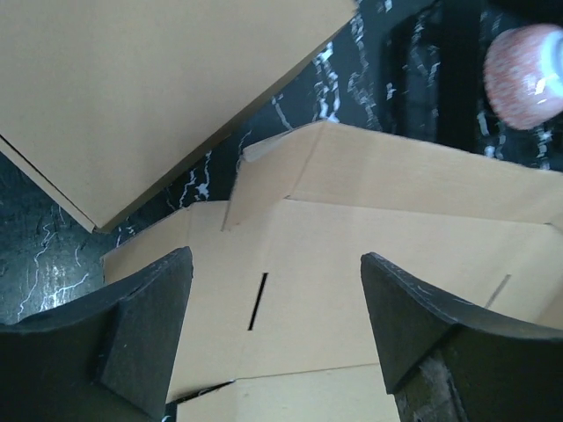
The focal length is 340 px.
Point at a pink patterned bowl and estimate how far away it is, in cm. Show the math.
Location: (524, 56)
Edge pixels: (523, 27), (523, 129)
Apparent size = 129 − 27 = 102 px
True size ≈ 10.8 cm
Distance from the camera = focal length × true size ÷ apparent size = 340 × 10.8 ÷ 102 = 36.0 cm
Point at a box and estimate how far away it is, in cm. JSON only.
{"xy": [120, 90], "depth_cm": 21.0}
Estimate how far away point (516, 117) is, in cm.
38.1
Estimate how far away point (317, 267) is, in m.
0.259
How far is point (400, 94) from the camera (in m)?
0.368
